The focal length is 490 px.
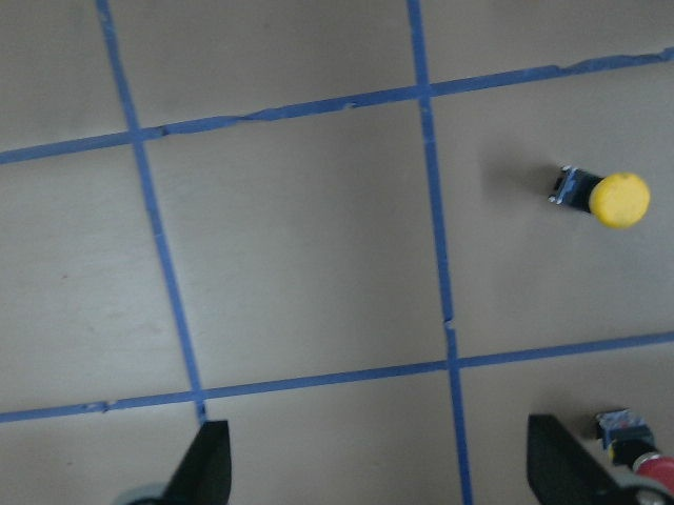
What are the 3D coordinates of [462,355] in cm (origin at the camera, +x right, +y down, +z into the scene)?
(11.1, 9.2, 44.1)

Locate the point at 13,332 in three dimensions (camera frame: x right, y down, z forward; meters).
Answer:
(-0.299, 0.074, 0.447)

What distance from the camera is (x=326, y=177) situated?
1.333 feet

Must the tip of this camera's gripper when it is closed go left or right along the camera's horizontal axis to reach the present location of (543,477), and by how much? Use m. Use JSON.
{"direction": "right", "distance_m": 0.044}

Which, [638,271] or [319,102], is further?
[638,271]

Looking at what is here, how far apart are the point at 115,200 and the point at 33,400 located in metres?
0.216

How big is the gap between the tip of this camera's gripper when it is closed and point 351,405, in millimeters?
307

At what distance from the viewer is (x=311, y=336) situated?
0.440m

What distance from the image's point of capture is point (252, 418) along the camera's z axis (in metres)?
0.461

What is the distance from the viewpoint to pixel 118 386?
0.457 m

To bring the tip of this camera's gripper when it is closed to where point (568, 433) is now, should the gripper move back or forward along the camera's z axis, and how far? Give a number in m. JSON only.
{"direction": "back", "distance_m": 0.030}

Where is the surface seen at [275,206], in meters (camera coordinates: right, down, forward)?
(-0.054, -0.039, 0.414)

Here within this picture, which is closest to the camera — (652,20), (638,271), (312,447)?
(652,20)

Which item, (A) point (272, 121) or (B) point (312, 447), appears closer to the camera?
(A) point (272, 121)

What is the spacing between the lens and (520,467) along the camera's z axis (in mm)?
466

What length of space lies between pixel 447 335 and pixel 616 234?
16.5 centimetres

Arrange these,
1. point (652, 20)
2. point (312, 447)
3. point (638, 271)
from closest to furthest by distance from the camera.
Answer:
point (652, 20) < point (638, 271) < point (312, 447)

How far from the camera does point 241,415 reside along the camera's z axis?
461 mm

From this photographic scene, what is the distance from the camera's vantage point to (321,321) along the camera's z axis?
1.432 ft

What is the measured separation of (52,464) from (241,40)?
0.439 metres

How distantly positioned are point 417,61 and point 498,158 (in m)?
0.101

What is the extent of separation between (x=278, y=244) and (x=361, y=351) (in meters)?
0.123

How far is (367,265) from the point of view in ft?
1.389

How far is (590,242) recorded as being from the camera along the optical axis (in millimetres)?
413

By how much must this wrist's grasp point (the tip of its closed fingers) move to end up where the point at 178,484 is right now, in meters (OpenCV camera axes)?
(-0.049, -0.004, -0.048)

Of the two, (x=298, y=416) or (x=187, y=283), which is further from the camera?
(x=298, y=416)

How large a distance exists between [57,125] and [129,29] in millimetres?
99
